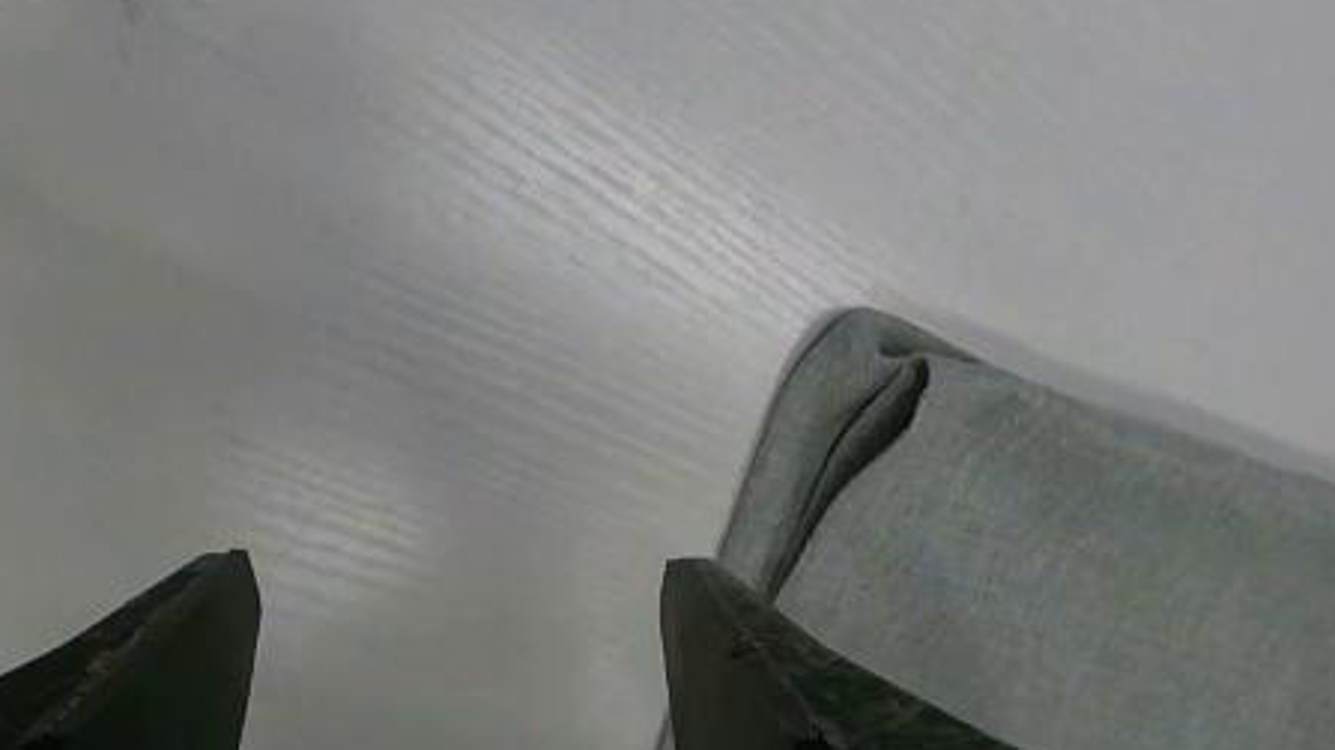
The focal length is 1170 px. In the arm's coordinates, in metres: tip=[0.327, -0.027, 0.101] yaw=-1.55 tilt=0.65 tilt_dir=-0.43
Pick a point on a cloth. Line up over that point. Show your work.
Cloth: pixel (1199, 625)
Going straight down, the gripper lands at: (327, 396)
Offset right in the picture ≈ 0.247 m
Offset up in the picture ≈ -0.091 m
Picture right, in the arm's axes = (cos(yaw), sin(yaw)) = (cos(-1.55), sin(-1.55)) = (0.021, -1.000)
Picture up, in the arm's axes = (-sin(yaw), cos(yaw)) = (1.000, 0.021)
Move = offset right × picture right + offset up × picture up = 0.247 × (0.021, -1.000) + (-0.091) × (1.000, 0.021) = (-0.086, -0.249) m
Target = tip + move = (0.327, -0.027) + (-0.086, -0.249) = (0.241, -0.276) m
Distance to move = √((-0.086)² + (-0.249)²) = 0.263 m
Lined up to begin with (within 0.02 m)? 0.263 ≥ 0.02, so no
